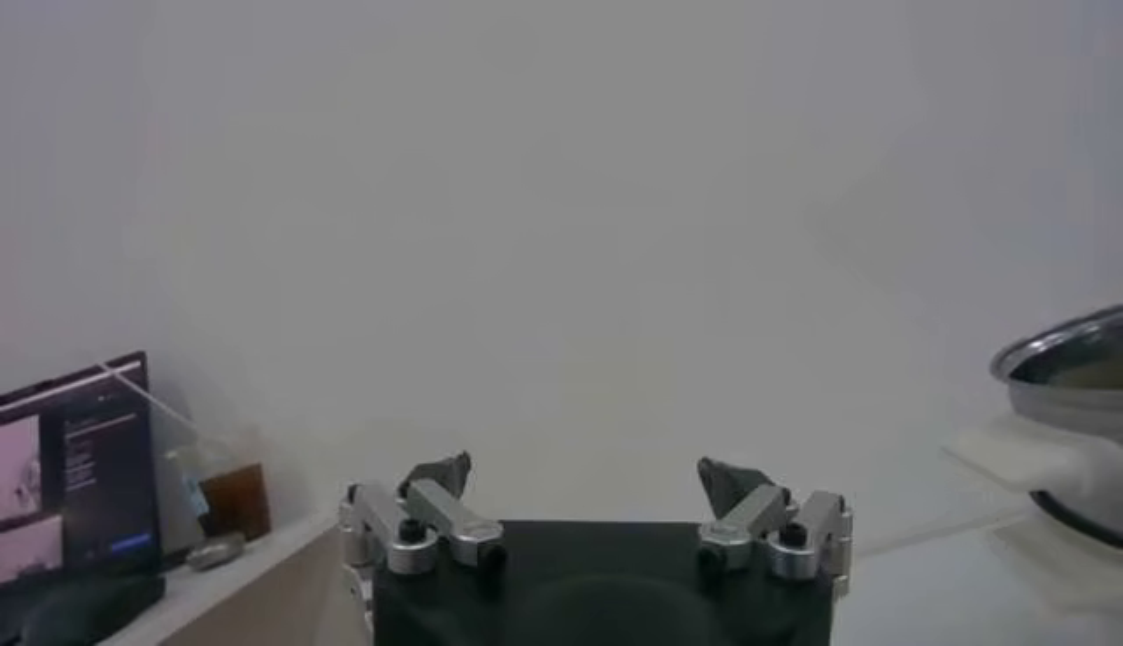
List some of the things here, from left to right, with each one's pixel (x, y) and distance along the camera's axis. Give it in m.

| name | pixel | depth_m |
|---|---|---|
| gray computer mouse | [88, 611] | 0.423 |
| gray computer mouse | [216, 552] | 0.558 |

